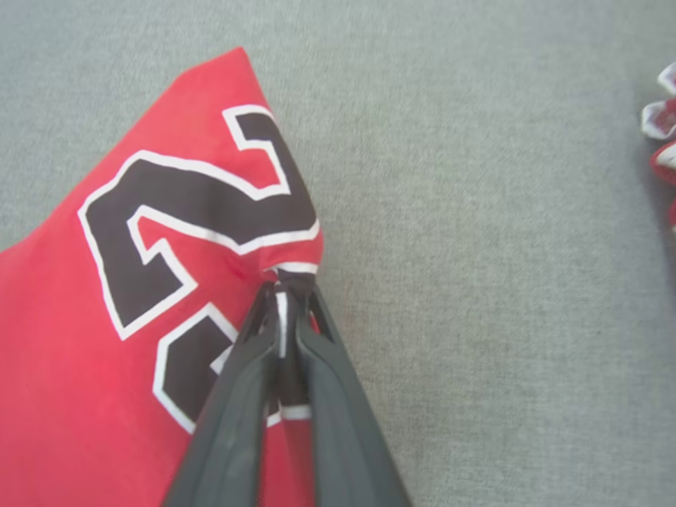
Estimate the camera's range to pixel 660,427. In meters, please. About 0.153 meters
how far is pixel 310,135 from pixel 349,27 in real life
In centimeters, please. About 8.2 centimeters
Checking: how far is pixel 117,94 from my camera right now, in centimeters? About 19.0 centimeters
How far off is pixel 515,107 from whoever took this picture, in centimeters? About 19.7 centimeters
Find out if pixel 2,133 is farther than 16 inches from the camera Nope
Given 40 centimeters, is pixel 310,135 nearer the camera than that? Yep
